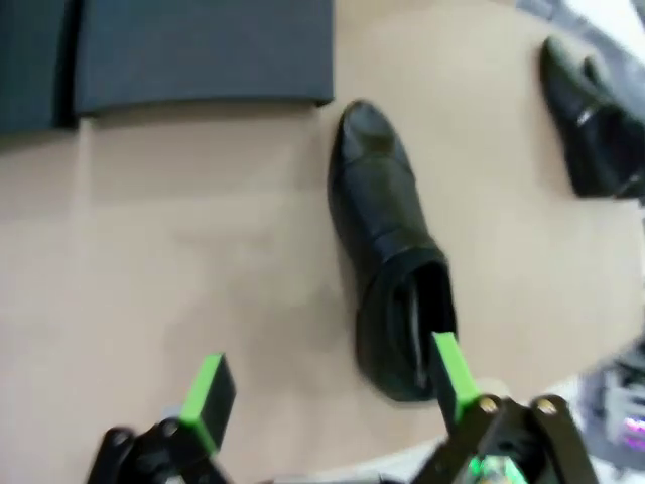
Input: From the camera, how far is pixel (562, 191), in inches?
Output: Estimated at 17.7 in.
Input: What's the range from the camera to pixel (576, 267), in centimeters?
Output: 45.1 cm or so.
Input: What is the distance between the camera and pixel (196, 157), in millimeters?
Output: Pixel (196, 157) sits about 308 mm away.
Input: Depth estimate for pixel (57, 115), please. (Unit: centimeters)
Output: I'd estimate 21.9 cm.
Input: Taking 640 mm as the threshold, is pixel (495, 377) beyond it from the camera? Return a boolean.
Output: False
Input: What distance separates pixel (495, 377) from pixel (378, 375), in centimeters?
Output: About 20.8 cm apart.
